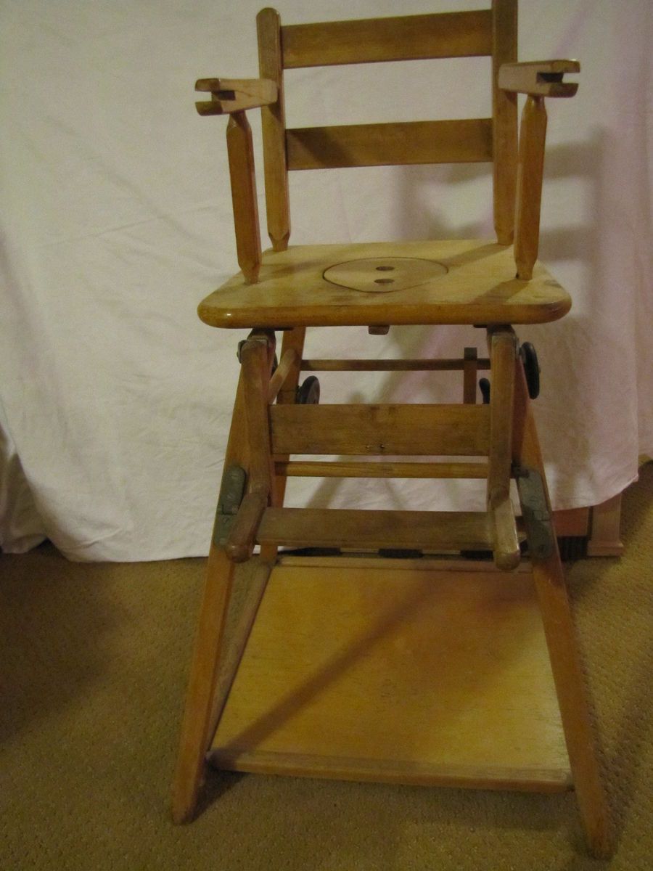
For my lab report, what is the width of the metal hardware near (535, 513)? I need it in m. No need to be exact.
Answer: Roughly 0.02 metres.
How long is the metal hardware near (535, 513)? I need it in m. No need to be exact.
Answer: About 0.08 metres, I think.
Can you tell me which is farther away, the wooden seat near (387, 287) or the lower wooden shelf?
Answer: The lower wooden shelf is further.
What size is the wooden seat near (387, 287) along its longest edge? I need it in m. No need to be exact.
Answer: Looks like 0.31 metres.
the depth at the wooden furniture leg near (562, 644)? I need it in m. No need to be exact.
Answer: 0.83 metres.
